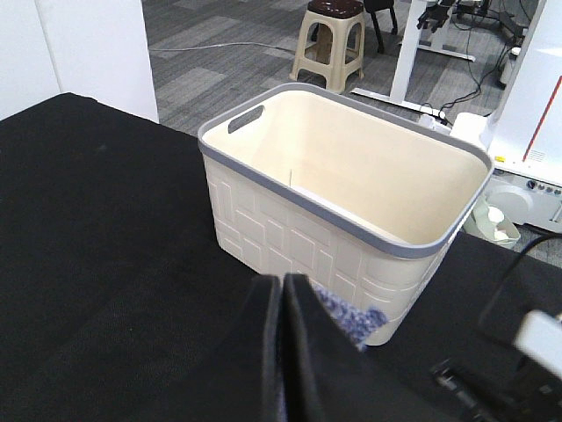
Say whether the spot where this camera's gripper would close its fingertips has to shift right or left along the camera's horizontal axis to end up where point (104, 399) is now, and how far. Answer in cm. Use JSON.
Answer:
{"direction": "left", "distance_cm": 20.5}

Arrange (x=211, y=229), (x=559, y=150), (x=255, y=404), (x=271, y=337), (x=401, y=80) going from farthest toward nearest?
(x=401, y=80)
(x=559, y=150)
(x=211, y=229)
(x=271, y=337)
(x=255, y=404)

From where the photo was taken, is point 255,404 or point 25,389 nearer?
point 255,404

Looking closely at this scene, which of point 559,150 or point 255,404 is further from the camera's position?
point 559,150

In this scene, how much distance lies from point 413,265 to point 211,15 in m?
3.48

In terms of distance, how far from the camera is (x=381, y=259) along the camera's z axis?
0.48 m

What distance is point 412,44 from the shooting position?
2.33 metres

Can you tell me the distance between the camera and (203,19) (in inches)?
135.88

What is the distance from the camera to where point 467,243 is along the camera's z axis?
0.73 metres

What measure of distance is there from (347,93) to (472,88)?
31.65 inches

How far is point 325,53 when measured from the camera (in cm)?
269.9

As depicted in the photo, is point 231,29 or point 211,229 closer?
point 211,229

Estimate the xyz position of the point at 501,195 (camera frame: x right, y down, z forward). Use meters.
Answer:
(0.905, 0.015, 1.777)

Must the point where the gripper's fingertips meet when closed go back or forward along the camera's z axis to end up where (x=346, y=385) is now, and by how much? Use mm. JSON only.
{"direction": "back", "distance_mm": 52}

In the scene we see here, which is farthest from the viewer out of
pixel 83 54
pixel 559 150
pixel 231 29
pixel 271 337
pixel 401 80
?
pixel 231 29

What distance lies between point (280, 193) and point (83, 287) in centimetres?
32.9

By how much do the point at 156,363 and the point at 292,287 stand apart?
1.661 feet

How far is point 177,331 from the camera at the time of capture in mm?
582

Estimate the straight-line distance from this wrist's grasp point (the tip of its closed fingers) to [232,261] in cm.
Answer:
56.7

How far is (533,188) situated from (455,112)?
2.955 feet

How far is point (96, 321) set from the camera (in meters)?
0.59

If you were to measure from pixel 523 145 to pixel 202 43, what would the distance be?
7.270 ft

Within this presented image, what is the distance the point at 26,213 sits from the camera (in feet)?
2.43

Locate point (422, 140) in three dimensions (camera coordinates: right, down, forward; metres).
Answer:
(0.212, -0.076, 0.642)

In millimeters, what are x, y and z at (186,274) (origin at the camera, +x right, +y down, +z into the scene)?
(-140, 125, 655)

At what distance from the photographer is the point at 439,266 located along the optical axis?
682mm

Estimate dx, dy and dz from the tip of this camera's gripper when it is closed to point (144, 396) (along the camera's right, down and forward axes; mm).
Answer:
(-159, 209, 396)
